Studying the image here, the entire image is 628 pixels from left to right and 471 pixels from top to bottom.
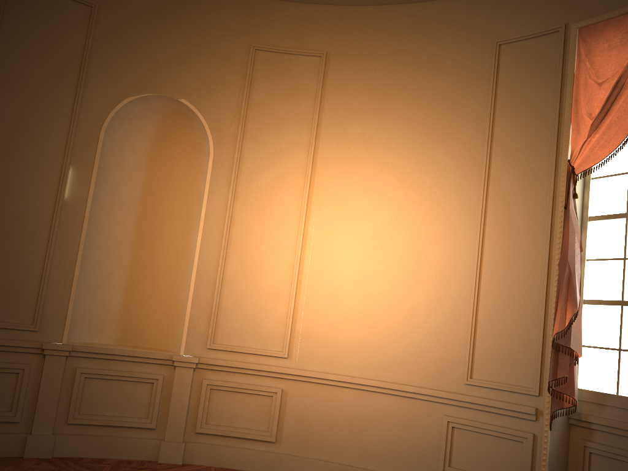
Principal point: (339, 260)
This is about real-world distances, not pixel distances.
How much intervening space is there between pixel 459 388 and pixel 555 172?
5.85 feet

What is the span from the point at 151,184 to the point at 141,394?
1954 mm

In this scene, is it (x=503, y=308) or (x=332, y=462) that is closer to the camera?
(x=503, y=308)

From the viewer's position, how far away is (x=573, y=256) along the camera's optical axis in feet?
12.3

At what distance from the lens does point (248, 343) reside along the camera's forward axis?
15.6 ft

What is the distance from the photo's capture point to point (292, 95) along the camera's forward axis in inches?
198

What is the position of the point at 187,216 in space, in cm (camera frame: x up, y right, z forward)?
(42, -142, 512)

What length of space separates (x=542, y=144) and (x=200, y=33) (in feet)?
10.4

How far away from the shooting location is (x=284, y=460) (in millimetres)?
4560

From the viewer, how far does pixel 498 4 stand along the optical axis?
457 cm

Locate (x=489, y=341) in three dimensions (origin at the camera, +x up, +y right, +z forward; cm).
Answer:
(-61, 114, 414)

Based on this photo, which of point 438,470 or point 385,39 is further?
point 385,39

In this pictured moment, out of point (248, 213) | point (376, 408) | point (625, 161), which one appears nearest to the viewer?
point (625, 161)

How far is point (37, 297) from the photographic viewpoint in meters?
4.36

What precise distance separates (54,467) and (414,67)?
436cm

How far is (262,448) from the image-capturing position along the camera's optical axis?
463cm

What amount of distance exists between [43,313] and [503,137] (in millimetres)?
3956

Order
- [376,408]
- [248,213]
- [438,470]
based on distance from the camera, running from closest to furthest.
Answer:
[438,470] → [376,408] → [248,213]

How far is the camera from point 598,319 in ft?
12.7

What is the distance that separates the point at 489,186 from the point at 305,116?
1.79 metres

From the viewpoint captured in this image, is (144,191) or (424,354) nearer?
(424,354)

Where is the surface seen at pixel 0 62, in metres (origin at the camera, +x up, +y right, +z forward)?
(1.56, -2.66, 4.28)

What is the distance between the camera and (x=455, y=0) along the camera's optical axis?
4777 mm
